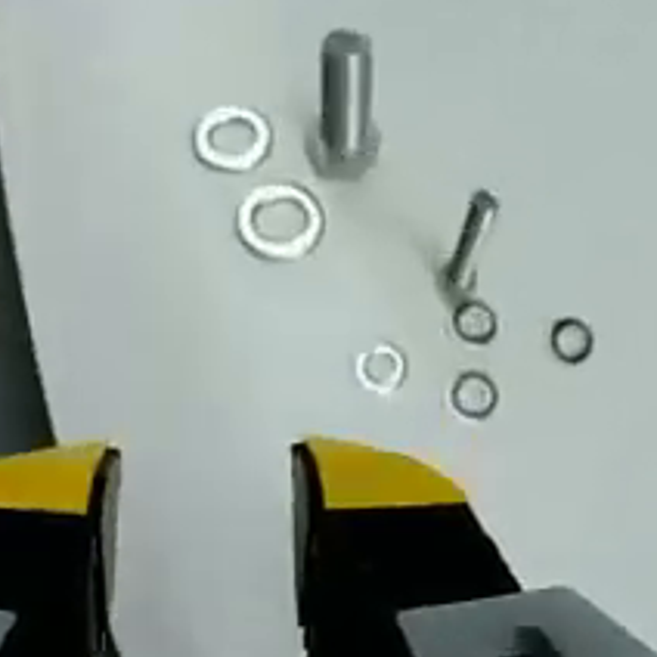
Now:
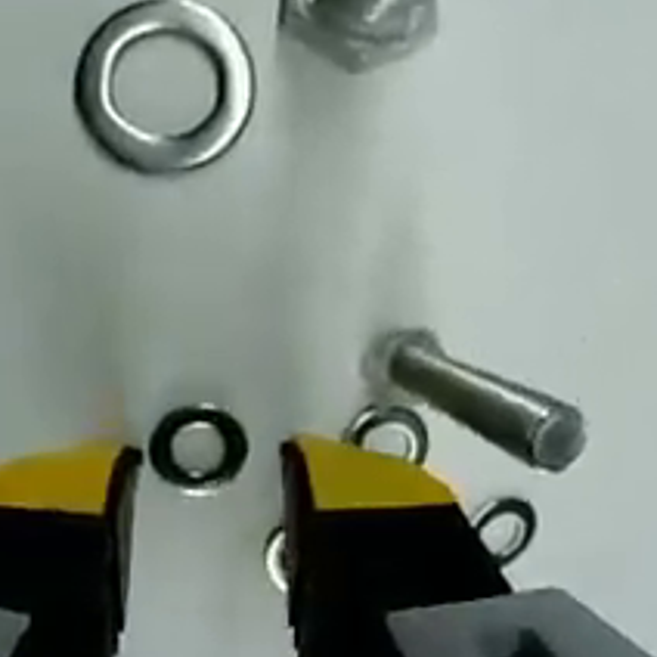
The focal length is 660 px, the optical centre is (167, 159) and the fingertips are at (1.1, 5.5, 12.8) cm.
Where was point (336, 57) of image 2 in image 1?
[349, 177]
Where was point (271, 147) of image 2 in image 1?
[341, 225]
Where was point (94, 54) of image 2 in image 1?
[241, 224]
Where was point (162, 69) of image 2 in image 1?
[275, 217]
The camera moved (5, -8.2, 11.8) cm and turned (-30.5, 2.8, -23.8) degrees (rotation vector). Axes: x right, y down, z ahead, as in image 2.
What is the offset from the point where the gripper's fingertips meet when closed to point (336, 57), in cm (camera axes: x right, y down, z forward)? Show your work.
Same point in image 1: (349, 177)
Lens distortion: small
Without the rotation = (349, 177) rotated by (30.5, -2.8, 23.8) degrees = (385, -113)
Parallax in y = -113 − 57 = -170 px
Pixels from centre = -113 − 159 = -272 px
Depth = (focal length × move down − pixels from centre × move ahead) / parallax = (660 × (-8.2) − (-272) × 11.8) / (-170) = (-5412 − (-3209.6)) / (-170) = -2202.4 / (-170) = 13.0 cm
Right of the camera = (x − centre x) × depth / focal length = (336 − 167) × 13.0 / 660 = 3.3 cm
Down from the camera = (y − centre y) × depth / focal length = (57 − 159) × 13.0 / 660 = -2.0 cm
Offset = (right, down, depth) − fingertips = (3.3, -2.0, 13.0) − (1.1, 5.5, 12.8) = (2.2, -7.5, 0.2) cm
Would the fingertips close on that exact spot? no
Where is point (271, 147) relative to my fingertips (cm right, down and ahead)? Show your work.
Same point in image 1: (341, 225)
Lens distortion: small
Without the rotation = (341, 225) rotated by (30.5, -2.8, 23.8) degrees = (350, -67)
Parallax in y = -67 − 147 = -214 px
Pixels from centre = -67 − 159 = -226 px
Depth = (focal length × move down − pixels from centre × move ahead) / parallax = (660 × (-8.2) − (-226) × 11.8) / (-214) = (-5412 − (-2666.8)) / (-214) = -2745.2 / (-214) = 12.8 cm
Right of the camera = (x − centre x) × depth / focal length = (271 − 167) × 12.8 / 660 = 2.0 cm
Down from the camera = (y − centre y) × depth / focal length = (147 − 159) × 12.8 / 660 = -0.2 cm
Offset = (right, down, depth) − fingertips = (2.0, -0.2, 12.8) − (1.1, 5.5, 12.8) = (0.9, -5.7, 0.0) cm
Would the fingertips close on that exact spot? no
